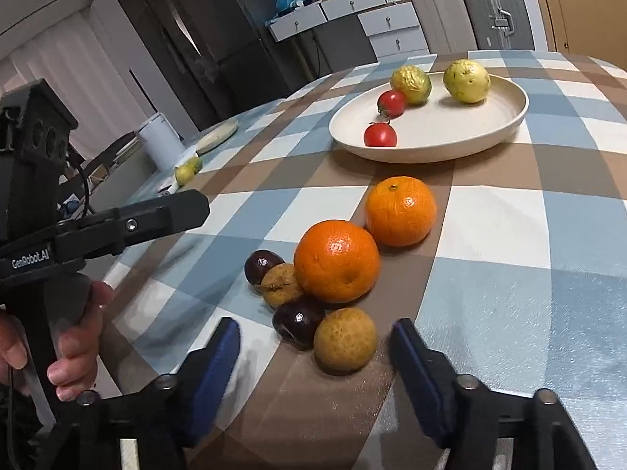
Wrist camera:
Prompt: Suppose the planner flips the frame vertically. Which side, right or left, holds the plate at (444, 129)?
Response: right

Prompt: Drag the plate at (444, 129) horizontally toward the nearest side edge of the frame. Which of its sides is at the front, left or right?
Response: right

Prompt: If fog creeps into the image from the top edge, which of the tomato at (381, 135) or the small orange fruit at (336, 259) is swallowed first?
Response: the tomato

